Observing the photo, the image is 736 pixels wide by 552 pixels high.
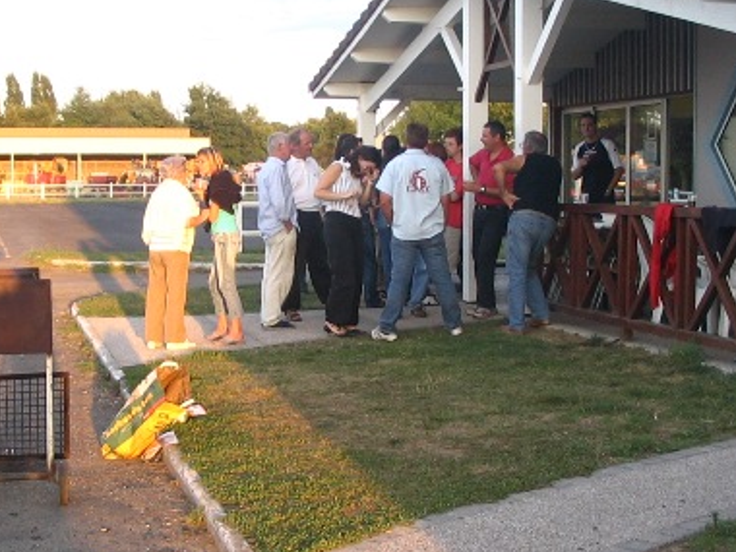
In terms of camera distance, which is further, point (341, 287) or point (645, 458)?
point (341, 287)

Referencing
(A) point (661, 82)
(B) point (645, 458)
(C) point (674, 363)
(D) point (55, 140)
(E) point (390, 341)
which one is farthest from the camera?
(D) point (55, 140)

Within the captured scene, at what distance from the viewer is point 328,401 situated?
9.72m

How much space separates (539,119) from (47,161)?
67945 millimetres

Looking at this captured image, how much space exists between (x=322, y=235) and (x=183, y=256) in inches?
102

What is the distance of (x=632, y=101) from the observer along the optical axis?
16.0 m

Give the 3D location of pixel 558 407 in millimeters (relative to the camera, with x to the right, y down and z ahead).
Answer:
(1285, 890, 9239)

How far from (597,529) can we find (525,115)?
7649 millimetres

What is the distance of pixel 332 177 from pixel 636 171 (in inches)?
190

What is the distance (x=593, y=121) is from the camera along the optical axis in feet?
50.0

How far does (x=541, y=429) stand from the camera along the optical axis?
858 centimetres

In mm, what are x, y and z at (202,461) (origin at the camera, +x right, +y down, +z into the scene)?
(-971, 1090, 7909)

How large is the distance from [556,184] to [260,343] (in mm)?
3117

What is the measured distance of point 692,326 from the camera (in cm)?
1117

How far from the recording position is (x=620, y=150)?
651 inches

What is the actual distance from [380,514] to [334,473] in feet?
2.94

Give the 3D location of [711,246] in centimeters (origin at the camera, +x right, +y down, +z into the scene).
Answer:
(265, -22, 1068)

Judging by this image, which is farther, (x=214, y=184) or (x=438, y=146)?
(x=438, y=146)

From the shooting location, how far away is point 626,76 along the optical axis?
16026 mm

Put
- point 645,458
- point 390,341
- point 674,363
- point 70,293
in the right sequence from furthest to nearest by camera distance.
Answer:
point 70,293 > point 390,341 > point 674,363 > point 645,458

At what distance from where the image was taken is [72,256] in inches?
1033

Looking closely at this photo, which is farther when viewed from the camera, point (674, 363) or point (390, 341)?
point (390, 341)

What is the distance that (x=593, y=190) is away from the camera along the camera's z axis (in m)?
14.4
